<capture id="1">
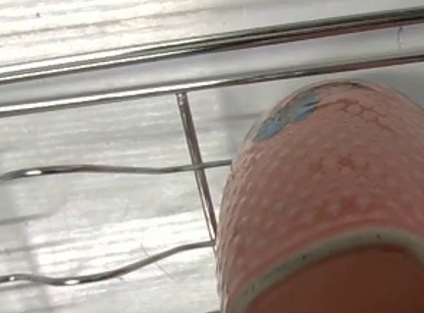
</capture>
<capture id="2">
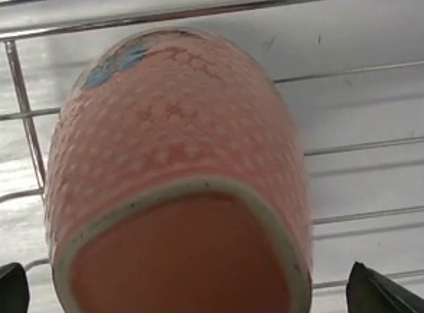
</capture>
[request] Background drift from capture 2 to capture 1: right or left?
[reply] right
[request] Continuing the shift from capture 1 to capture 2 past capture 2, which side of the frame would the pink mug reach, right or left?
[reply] left
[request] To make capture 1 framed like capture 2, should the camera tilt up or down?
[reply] down
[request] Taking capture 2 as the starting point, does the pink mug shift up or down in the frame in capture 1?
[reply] down
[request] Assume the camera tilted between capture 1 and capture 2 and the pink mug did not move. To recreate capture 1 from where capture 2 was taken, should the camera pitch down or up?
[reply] up
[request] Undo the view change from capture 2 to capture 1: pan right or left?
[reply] right
